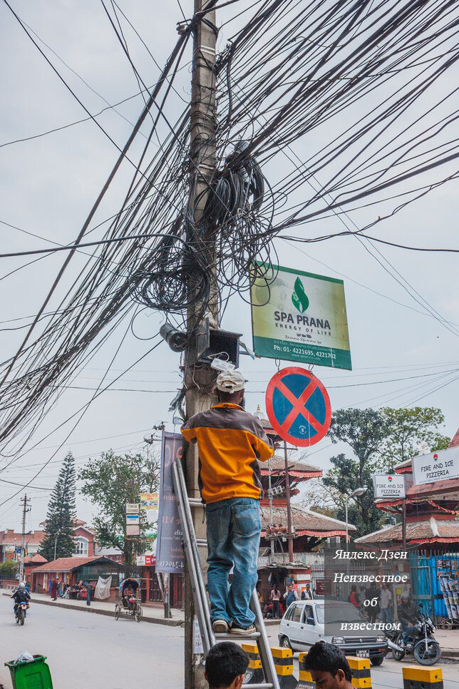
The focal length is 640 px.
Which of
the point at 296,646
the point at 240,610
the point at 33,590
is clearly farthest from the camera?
the point at 33,590

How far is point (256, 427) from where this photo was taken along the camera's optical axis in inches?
169

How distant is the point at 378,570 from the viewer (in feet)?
83.7

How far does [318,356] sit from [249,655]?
5991 mm

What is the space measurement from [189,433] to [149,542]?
4551 cm

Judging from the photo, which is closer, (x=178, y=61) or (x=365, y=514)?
(x=178, y=61)

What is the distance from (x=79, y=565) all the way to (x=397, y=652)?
3946cm

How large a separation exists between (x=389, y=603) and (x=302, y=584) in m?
8.48

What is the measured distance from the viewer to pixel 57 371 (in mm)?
7425

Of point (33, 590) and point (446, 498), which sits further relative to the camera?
point (33, 590)

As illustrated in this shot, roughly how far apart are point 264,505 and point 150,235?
3103 centimetres

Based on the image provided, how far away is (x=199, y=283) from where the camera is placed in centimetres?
596

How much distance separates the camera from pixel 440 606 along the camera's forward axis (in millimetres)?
19540

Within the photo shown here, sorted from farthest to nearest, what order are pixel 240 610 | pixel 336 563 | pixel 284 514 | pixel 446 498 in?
pixel 284 514 > pixel 336 563 > pixel 446 498 > pixel 240 610

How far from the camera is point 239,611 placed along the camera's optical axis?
392 cm

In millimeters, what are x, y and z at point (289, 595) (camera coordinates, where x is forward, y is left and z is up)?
(22612, -2133, -8870)

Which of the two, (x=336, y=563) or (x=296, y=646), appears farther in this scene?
(x=336, y=563)

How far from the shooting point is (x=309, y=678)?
30.9 ft

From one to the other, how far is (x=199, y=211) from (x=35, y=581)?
68.3m

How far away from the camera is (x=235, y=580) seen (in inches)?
156

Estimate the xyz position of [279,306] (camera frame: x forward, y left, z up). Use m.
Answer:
(6.57, -0.51, 0.39)

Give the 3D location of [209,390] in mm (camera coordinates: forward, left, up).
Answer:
(5324, 162, -382)

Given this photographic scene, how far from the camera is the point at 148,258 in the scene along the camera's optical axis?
6470mm
